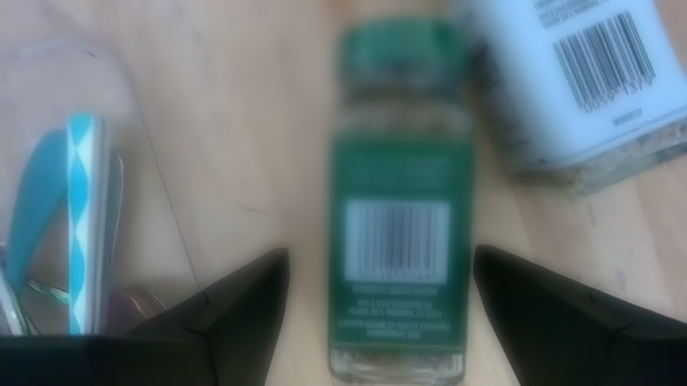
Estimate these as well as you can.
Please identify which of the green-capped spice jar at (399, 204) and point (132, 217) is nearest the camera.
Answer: green-capped spice jar at (399, 204)
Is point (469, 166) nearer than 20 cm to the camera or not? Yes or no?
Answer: Yes.
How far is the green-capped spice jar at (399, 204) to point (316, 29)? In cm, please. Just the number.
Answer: 8.6
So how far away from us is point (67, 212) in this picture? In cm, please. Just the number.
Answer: 14.1
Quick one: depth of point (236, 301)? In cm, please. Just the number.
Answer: 7.0
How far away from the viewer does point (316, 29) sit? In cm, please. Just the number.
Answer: 14.1
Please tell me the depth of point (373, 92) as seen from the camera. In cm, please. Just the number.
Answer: 10.2
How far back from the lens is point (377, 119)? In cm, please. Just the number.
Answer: 10.0
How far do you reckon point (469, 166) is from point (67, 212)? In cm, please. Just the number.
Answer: 15.6
